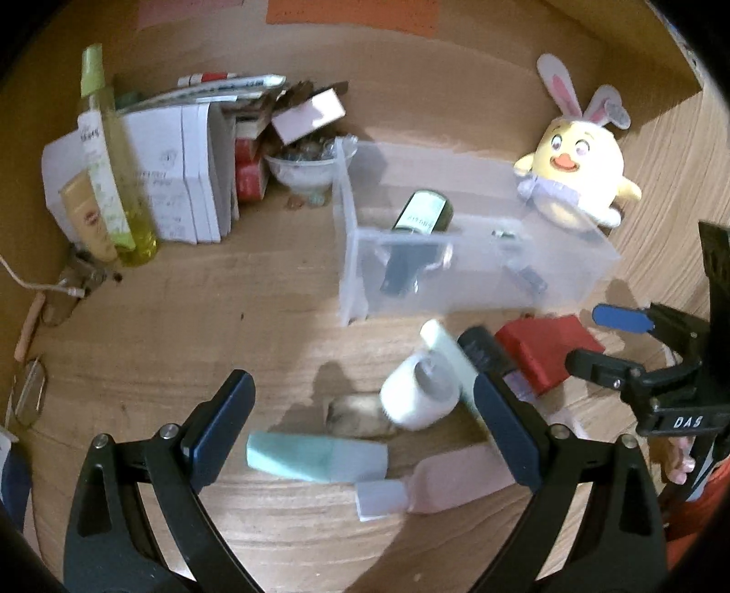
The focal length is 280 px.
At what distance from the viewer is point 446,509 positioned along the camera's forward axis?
4.20 inches

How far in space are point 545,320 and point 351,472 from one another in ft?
0.59

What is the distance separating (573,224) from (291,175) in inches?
12.14

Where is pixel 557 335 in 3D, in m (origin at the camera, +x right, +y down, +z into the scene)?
(0.151, 0.032, 0.180)

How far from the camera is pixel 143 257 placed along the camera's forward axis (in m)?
0.20

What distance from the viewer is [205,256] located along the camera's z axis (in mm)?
223

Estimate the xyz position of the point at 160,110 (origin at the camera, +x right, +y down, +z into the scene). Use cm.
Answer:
(-15.6, -14.1, 13.5)

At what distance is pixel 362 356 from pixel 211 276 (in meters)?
0.14

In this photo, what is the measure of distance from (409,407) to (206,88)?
0.30 m

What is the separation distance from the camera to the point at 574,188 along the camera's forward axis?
0.27 metres

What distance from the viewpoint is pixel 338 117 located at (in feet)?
0.81

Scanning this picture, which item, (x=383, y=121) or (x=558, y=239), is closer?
(x=558, y=239)

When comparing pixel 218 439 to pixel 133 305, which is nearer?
pixel 218 439

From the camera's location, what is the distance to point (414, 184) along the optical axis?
281mm

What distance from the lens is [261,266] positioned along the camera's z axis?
0.729 feet

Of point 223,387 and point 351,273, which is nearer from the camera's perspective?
point 223,387

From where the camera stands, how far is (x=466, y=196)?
0.977ft
